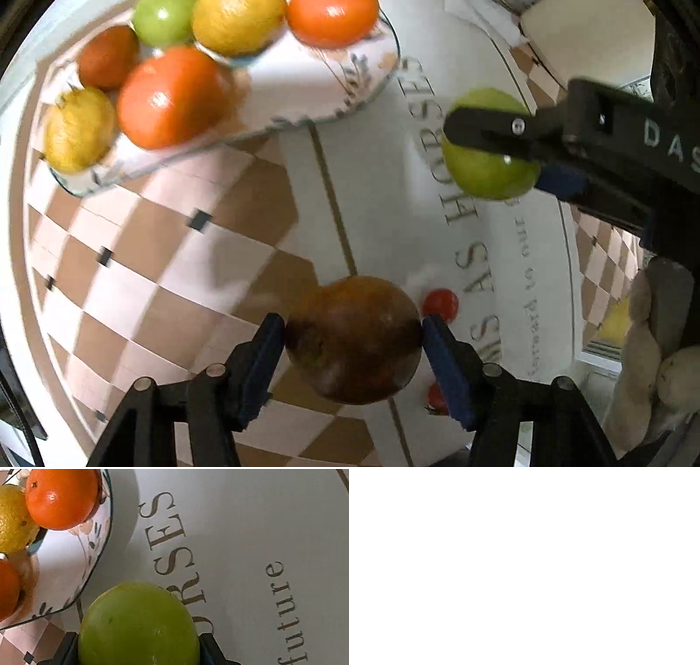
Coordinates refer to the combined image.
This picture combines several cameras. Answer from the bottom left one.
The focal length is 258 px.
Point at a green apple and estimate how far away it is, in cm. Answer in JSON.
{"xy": [140, 647], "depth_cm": 9.0}
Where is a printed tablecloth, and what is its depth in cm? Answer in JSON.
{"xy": [265, 498], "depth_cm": 15.2}
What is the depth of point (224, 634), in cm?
15.6
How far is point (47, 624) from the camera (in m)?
0.230
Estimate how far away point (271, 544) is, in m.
0.148
